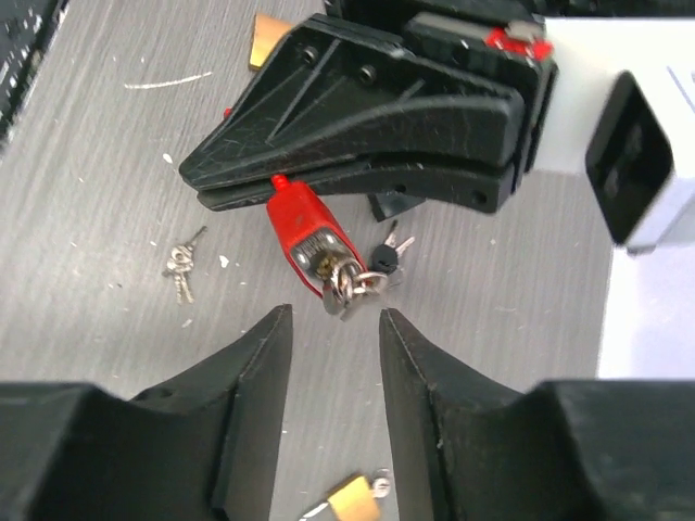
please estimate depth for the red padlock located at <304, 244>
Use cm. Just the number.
13
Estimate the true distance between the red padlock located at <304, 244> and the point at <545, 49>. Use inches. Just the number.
4
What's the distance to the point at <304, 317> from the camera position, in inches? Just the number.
17
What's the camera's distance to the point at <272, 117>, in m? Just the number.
0.17
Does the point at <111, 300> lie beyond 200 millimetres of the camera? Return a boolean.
true
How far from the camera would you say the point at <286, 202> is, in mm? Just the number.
140
